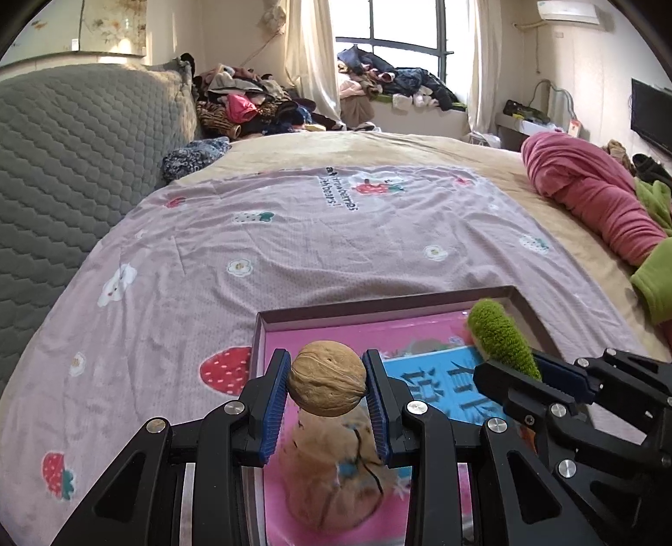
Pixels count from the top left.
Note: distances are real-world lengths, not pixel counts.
distance from the spot at pixel (311, 265) to the spot at pixel (119, 243) is roughly 39.3 centimetres
distance from the spot at pixel (514, 164) to the spot at pixel (297, 494) is roughly 137.1 centimetres
distance from the spot at pixel (508, 255) to the spot at pixel (454, 118) is roughly 261.8 centimetres
Looking through the camera, the spot at pixel (514, 164) is about 97.0 centimetres away.
The camera is separated from the spot at pixel (297, 494) by 13.1 centimetres.
Between the spot at pixel (454, 118) and the spot at pixel (311, 265), the one more in the foreground is the spot at pixel (311, 265).
The spot at pixel (206, 113) has a depth from the camera of 118.3 centimetres.
The estimated depth of the spot at pixel (119, 243) from the camera is 39.2 centimetres.
